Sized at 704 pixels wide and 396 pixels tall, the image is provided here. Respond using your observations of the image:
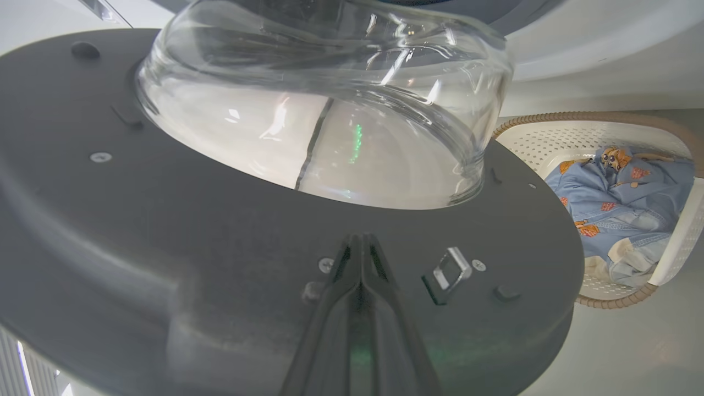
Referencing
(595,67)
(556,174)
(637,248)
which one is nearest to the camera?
(595,67)

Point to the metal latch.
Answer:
[451, 270]

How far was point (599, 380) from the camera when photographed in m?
0.392

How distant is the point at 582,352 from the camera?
41.8 cm

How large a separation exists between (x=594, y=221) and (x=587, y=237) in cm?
3.2

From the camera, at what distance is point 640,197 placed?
0.315m

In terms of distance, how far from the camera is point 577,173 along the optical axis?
38.2 cm

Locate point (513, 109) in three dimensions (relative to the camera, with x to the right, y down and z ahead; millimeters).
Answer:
(254, -140, 415)

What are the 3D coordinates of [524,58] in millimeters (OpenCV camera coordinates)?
(177, -144, 268)

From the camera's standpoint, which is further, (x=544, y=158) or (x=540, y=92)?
(x=544, y=158)

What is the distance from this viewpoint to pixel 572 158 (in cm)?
43.0

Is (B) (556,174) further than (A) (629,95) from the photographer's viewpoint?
Yes

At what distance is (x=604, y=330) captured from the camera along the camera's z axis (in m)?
0.393

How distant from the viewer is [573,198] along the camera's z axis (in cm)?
37.8

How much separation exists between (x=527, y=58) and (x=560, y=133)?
0.679ft

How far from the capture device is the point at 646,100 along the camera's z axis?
263 millimetres

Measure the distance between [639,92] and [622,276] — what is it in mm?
230

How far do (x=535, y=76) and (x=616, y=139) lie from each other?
0.151 meters
